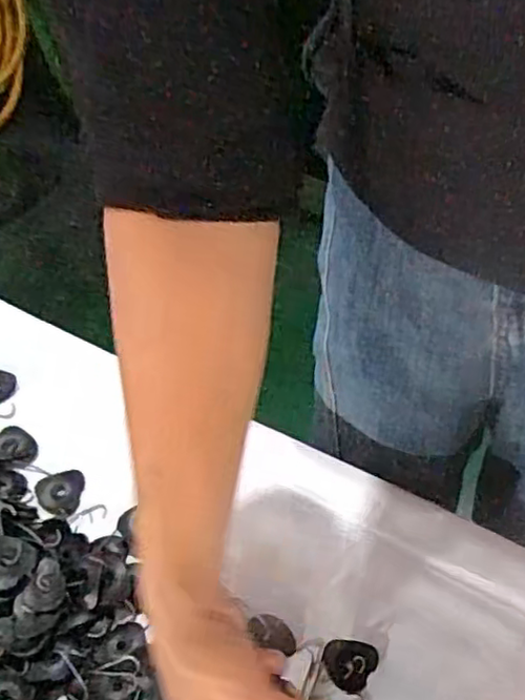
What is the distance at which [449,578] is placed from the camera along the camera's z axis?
433 millimetres

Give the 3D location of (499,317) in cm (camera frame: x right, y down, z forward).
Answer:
(12.9, -1.6, 37.3)

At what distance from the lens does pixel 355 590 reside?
445mm

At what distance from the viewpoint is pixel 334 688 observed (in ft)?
1.32

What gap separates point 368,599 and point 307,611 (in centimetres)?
4.2

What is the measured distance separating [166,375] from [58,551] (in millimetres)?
229

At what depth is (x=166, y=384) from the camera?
343mm

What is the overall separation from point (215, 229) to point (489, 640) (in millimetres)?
295

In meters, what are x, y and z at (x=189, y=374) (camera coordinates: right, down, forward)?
(-0.034, 0.014, 0.346)

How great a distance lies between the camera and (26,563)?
0.48 metres

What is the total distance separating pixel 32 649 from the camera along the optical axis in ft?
1.45

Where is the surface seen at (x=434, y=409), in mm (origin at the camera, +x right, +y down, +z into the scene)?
(117, 41, 459)

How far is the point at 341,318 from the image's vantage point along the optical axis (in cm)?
49.3

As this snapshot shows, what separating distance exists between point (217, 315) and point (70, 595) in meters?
0.24

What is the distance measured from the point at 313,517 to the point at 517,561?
0.482ft

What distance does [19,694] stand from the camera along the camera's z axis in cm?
42.7

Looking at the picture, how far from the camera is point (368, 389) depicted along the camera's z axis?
0.51 meters

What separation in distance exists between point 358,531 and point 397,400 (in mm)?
97
